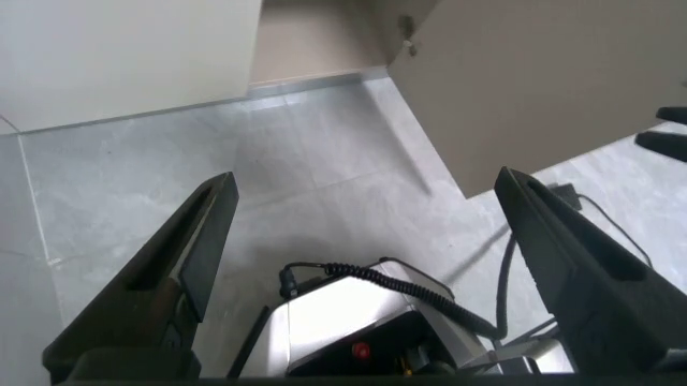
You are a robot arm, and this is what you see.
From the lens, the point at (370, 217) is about 895 mm away.
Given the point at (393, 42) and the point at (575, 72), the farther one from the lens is the point at (393, 42).
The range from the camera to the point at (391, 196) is 929 mm.
